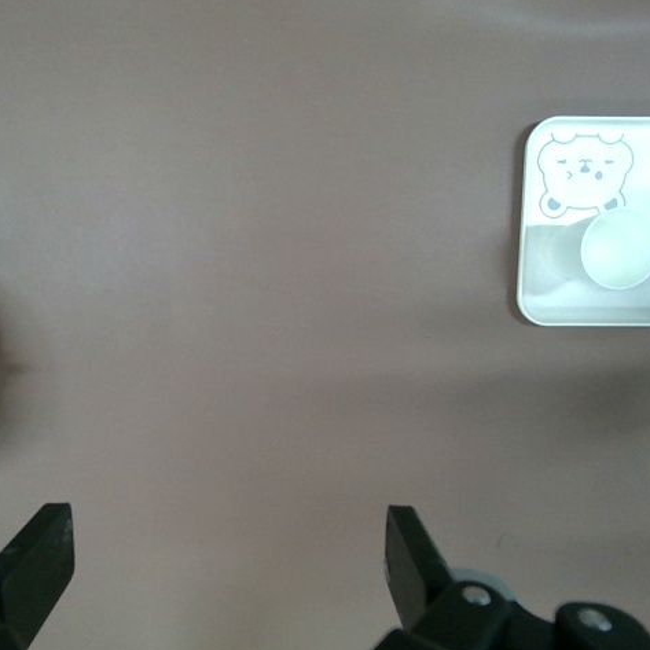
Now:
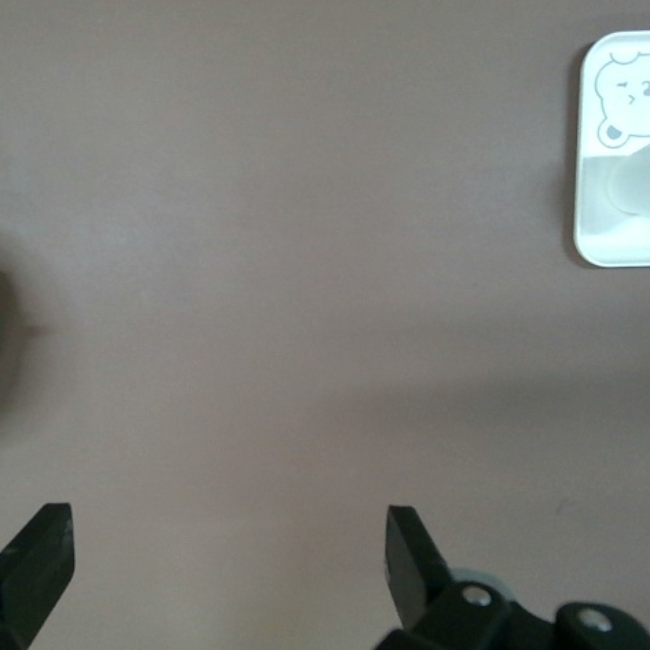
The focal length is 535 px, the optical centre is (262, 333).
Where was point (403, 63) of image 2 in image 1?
[366, 133]
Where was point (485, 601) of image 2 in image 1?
on the gripper
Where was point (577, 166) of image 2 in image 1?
[521, 234]
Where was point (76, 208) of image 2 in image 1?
[57, 255]
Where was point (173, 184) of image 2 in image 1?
[150, 236]
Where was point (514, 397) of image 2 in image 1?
[460, 440]
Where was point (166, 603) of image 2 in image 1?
[135, 625]
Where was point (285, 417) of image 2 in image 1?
[249, 454]
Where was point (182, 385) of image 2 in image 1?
[154, 422]
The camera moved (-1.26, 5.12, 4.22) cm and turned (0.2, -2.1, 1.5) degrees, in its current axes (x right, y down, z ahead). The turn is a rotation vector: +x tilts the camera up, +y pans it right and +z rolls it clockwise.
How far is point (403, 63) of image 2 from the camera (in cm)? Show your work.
Same point in image 1: (366, 133)
Lens distortion: small
Corrected for the turn = (366, 133) rotated by (-0.2, 2.1, -1.5) degrees = (381, 131)
Shift in y = 131 - 63 = 68 px
Pixels from centre = 131 - 333 = -202 px
Depth = (focal length * move down - pixels from centre * move ahead) / shift = (535 * 5.12 - (-202) * 4.22) / 68 = (2739.2 - (-852.44)) / 68 = 3591.64 / 68 = 52.8 cm
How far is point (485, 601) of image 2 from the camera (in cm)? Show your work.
Same point in image 1: it moves with the camera, so can't triangulate
Estimated depth: about 10.2 cm
